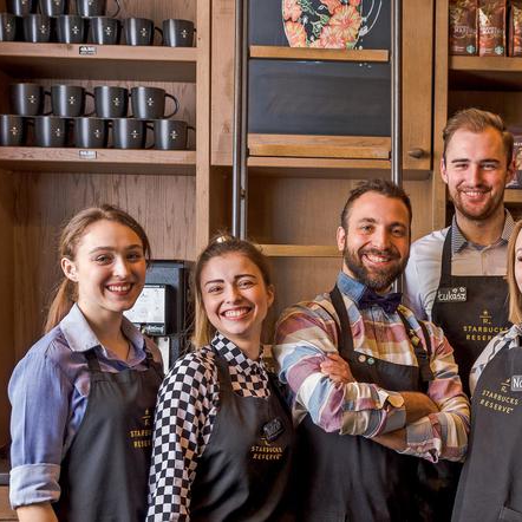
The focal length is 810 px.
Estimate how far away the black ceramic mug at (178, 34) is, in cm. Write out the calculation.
Endpoints: (161, 33), (195, 33)
Real size ≈ 10.4 cm
Size in the image = 195 − 161 = 34 px
Distance from the camera = focal length × real size ÷ size in the image = 810 × 10.4 ÷ 34 = 247.8 cm
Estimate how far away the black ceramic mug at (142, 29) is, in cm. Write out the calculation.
Endpoints: (121, 33), (162, 33)
Real size ≈ 12.5 cm
Size in the image = 162 − 121 = 41 px
Distance from the camera = focal length × real size ÷ size in the image = 810 × 12.5 ÷ 41 = 247.0 cm
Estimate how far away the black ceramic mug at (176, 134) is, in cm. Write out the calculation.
Endpoints: (153, 131), (194, 131)
Real size ≈ 12.7 cm
Size in the image = 194 − 153 = 41 px
Distance from the camera = focal length × real size ÷ size in the image = 810 × 12.7 ÷ 41 = 250.9 cm
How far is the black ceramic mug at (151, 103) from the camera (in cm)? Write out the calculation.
Endpoints: (129, 103), (179, 103)
Real size ≈ 15.3 cm
Size in the image = 179 − 129 = 50 px
Distance from the camera = focal length × real size ÷ size in the image = 810 × 15.3 ÷ 50 = 247.9 cm
